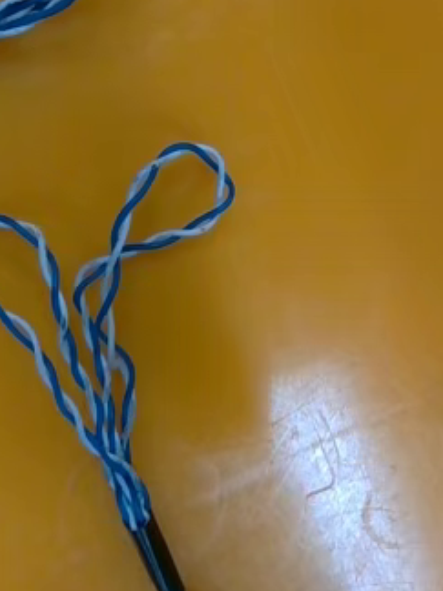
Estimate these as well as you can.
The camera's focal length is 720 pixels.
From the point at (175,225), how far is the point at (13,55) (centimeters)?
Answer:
Around 3.9 centimeters.
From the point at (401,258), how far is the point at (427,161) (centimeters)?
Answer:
Around 1.9 centimeters.
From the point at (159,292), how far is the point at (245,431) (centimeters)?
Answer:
Around 3.3 centimeters.
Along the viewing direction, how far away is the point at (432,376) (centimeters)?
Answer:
Around 14.7 centimeters.
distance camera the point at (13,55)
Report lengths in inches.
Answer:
Around 4.6 inches.
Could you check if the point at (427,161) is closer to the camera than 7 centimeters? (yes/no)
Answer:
No.
